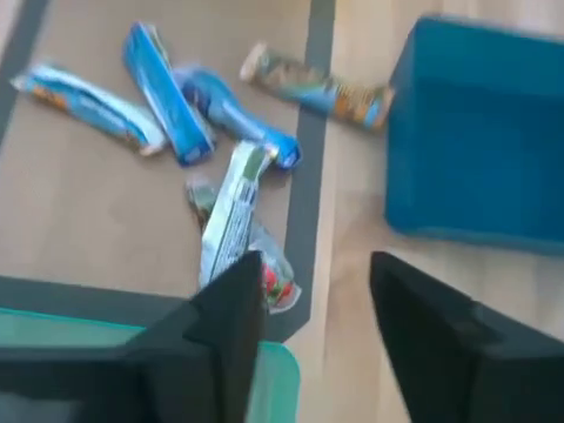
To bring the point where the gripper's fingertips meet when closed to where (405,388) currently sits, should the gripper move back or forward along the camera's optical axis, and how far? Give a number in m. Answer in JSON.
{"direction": "back", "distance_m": 0.025}

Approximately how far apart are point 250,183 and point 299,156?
5.8cm

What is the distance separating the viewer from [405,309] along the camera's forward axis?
82 millimetres

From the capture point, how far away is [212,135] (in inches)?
12.70

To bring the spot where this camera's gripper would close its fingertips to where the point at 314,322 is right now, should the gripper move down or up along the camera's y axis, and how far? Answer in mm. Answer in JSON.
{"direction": "down", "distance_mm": 73}

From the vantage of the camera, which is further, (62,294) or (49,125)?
(49,125)

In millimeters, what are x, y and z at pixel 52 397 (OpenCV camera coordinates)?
(-21, 17, 34)

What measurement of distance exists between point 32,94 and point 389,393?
0.392 m

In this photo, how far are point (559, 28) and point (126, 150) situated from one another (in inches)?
18.87

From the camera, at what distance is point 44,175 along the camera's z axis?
0.308m

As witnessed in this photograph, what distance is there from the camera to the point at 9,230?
0.294 meters

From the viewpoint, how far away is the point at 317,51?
1.228 ft

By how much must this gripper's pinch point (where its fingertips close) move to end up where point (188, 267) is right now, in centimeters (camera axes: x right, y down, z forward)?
(-8.4, 2.7, 19.8)

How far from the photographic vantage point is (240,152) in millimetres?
296

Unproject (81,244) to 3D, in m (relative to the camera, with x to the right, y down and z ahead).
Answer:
(-0.160, 0.027, 0.299)

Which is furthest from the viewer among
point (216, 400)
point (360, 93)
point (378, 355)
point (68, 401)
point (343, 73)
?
point (343, 73)

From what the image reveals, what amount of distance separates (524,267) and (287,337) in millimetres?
227

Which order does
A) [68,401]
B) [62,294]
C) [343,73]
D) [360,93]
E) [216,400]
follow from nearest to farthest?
[68,401] < [216,400] < [62,294] < [360,93] < [343,73]

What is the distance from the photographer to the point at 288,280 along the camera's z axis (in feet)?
0.967

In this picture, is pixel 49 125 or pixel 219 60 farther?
pixel 219 60

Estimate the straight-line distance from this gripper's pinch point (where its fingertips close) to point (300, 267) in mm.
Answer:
213

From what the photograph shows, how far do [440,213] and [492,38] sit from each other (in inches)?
6.24

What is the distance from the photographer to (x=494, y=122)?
38.1cm

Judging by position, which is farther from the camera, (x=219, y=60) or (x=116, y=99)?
(x=219, y=60)

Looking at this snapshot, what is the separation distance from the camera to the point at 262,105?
35.2cm

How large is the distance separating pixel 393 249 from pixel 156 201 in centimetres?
20.7

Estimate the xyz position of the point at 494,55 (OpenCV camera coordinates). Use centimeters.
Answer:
(19.5, -14.3, 34.9)
